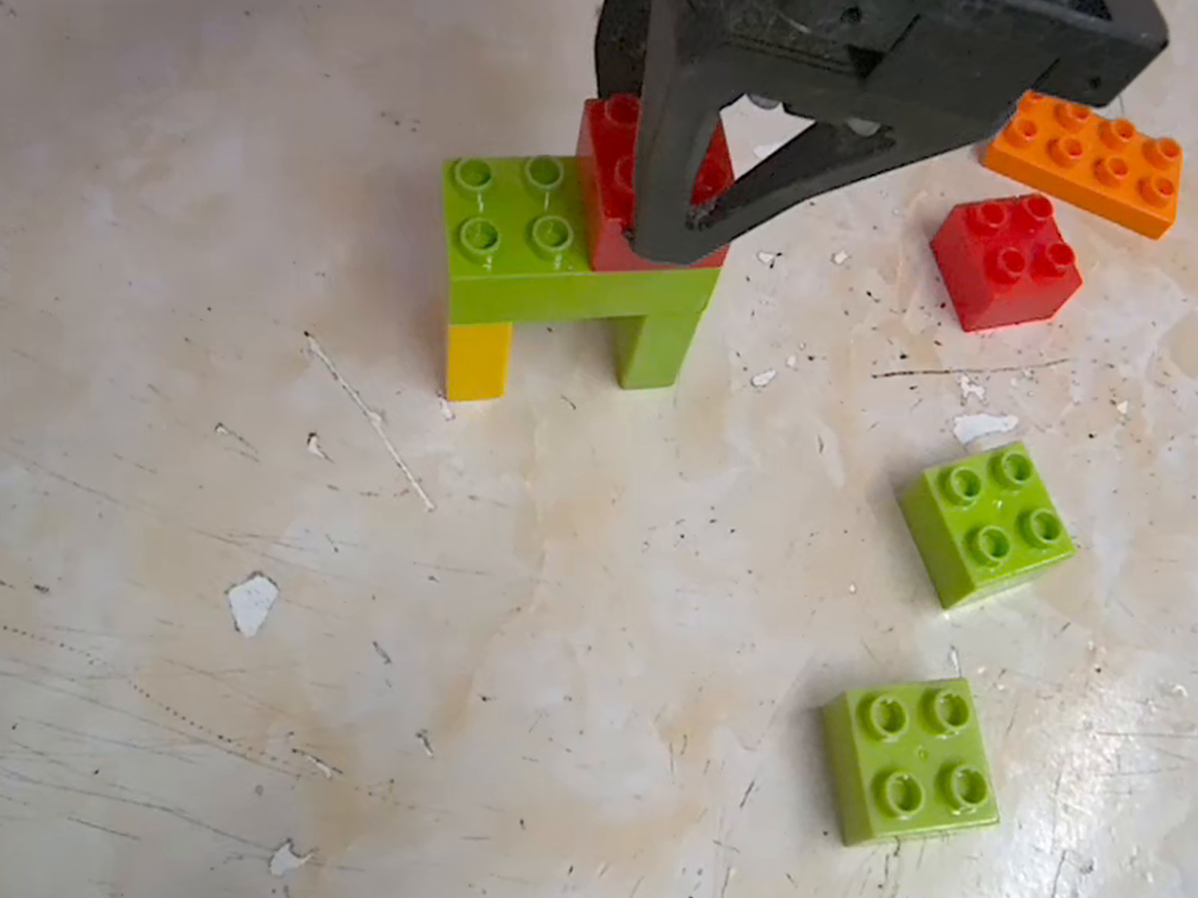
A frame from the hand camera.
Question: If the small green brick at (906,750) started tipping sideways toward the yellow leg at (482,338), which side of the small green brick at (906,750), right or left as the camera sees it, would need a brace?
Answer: Left

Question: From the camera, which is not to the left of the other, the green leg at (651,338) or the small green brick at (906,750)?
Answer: The small green brick

